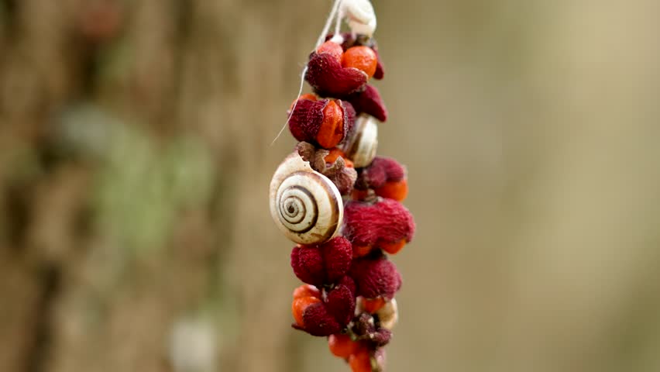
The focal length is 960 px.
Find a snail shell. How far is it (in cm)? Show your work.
Position in the image: (304, 202)
Opposite edges: (283, 161), (324, 241)
Size in the image = √((324 − 283)² + (241 − 161)²) = 90 px
Actual size ≈ 1.6 cm
Depth = focal length × actual size / size in the image = 960 × 1.6 / 90 = 17.1 cm
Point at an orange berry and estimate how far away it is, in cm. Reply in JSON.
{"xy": [331, 126], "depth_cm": 16.9}
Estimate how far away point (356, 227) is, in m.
0.18
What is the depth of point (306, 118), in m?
0.17
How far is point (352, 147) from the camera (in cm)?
18.0
